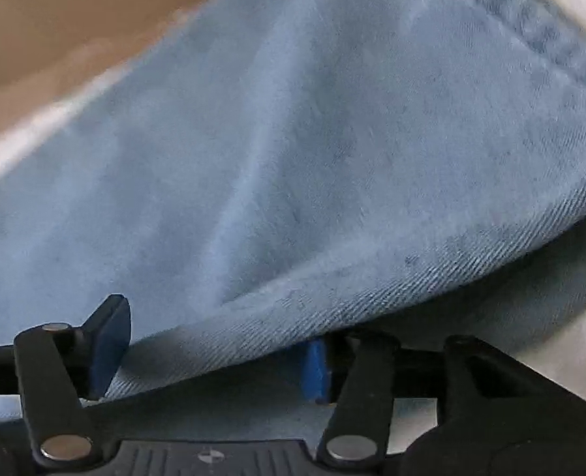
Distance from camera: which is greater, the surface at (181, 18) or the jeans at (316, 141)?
the surface at (181, 18)
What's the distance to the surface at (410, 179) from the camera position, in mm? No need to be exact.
172 mm
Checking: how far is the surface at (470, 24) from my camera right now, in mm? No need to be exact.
167 mm
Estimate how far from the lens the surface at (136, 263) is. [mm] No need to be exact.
222 mm
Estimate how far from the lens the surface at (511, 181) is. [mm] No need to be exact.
148 mm
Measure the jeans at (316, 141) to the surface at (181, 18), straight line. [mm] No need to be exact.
182 mm
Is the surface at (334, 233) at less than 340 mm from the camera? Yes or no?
yes
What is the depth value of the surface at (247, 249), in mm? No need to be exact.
196 mm
